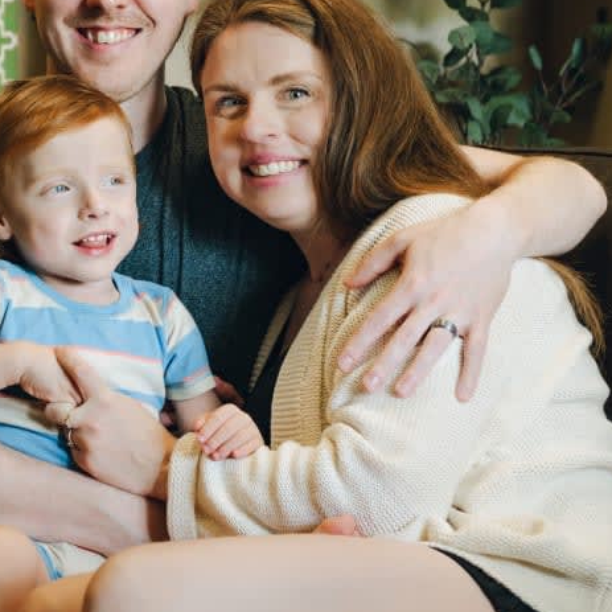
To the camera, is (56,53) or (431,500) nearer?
(431,500)

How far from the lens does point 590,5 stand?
2.93 m

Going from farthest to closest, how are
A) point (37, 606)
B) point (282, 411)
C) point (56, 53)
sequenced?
point (56, 53), point (282, 411), point (37, 606)

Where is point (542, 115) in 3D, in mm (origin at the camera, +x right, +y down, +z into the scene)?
(427, -345, 2943)

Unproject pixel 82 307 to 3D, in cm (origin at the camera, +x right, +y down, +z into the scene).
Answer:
(-24, 0, 175)

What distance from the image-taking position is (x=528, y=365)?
1546 millimetres

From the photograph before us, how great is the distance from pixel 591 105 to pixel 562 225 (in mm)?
1312

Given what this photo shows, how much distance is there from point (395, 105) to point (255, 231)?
32cm

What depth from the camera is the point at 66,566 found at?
64.3 inches

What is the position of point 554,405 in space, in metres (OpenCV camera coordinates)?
(0.23, 0.09, 1.55)

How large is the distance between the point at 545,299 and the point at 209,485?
14.9 inches

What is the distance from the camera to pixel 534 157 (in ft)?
6.19

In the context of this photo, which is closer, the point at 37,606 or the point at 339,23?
the point at 37,606

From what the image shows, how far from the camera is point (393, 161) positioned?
1699 millimetres

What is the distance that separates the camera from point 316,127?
1.69 meters

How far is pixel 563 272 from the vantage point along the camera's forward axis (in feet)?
5.46

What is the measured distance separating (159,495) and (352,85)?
1.54ft

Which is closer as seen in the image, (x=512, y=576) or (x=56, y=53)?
(x=512, y=576)

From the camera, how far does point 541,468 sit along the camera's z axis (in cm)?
149

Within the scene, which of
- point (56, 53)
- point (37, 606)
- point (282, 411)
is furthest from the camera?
point (56, 53)

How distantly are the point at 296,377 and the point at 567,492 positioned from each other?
30 centimetres

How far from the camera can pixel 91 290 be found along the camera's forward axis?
177cm

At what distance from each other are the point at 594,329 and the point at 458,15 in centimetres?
151
